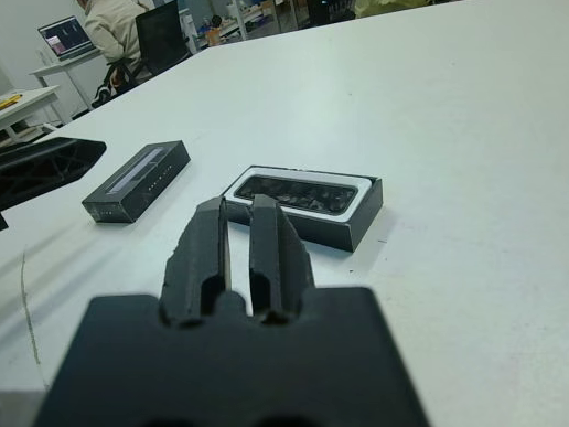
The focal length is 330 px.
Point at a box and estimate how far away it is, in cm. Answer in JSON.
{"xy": [124, 196], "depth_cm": 29.5}
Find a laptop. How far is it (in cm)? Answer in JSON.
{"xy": [65, 36], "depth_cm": 258.9}
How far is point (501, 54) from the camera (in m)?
0.34
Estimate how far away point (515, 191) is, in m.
0.19
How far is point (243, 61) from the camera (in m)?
0.68
